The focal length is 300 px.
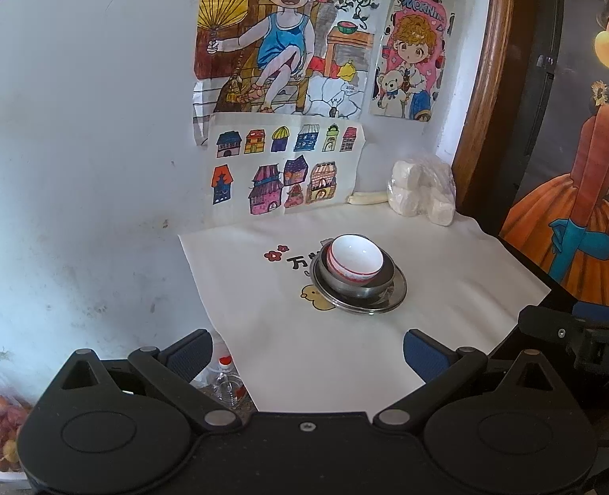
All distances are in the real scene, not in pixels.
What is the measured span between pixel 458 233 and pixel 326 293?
0.497m

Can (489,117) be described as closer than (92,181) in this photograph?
No

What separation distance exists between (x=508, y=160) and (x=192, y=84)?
0.985 meters

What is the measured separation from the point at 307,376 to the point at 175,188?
402 mm

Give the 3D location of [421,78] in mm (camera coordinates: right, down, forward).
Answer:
(308, -454, 655)

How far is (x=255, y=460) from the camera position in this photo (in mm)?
45

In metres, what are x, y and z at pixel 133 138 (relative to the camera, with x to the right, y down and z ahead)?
(-0.287, -0.187, 0.416)

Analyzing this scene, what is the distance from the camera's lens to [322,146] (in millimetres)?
635

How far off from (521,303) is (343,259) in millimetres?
446

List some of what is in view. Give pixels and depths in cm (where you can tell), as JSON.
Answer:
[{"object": "steel plate", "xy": [392, 299], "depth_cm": 46.4}, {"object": "white cloth", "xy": [344, 356], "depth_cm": 39.6}, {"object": "plastic bottle", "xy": [225, 378]}, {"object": "steel bowl", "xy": [378, 281], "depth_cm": 44.9}, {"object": "red band", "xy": [350, 277]}]

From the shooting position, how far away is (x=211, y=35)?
1.227ft

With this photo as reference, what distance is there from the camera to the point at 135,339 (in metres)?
0.650

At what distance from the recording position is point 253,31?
40.2 centimetres

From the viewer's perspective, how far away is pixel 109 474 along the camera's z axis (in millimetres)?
33

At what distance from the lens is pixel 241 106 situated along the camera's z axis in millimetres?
488

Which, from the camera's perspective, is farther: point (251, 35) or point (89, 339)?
point (89, 339)

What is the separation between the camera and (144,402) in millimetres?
57
